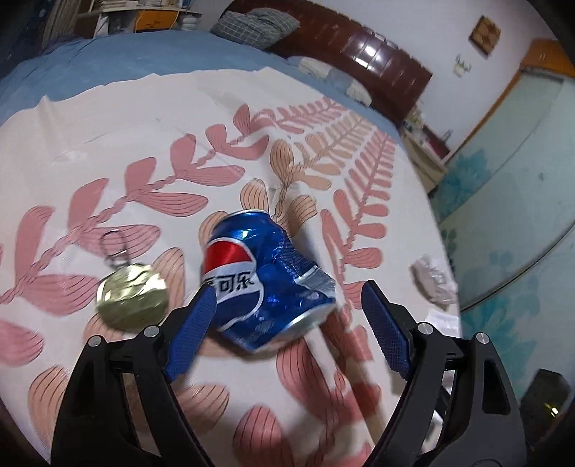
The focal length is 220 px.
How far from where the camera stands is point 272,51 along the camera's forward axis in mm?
1268

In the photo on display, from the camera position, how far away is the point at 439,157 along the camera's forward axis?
4.575 ft

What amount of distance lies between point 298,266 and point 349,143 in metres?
0.497

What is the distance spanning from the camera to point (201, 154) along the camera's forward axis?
0.818 feet

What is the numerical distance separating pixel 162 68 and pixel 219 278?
0.604 m

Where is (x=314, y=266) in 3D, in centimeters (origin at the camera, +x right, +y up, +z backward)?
(1.9, -2.5, -15.3)

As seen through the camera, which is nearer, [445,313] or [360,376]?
[360,376]

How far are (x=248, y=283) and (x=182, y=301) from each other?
53mm

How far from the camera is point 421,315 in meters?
0.223

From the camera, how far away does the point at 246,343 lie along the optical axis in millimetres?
115

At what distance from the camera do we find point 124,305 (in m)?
0.111

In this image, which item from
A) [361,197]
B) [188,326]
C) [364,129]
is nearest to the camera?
[188,326]

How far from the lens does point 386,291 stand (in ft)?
0.743

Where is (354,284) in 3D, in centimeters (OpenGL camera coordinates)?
(6.9, -5.4, -21.1)

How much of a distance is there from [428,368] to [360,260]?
204 millimetres

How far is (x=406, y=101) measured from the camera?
130.6cm

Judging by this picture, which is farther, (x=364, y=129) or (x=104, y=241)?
(x=364, y=129)
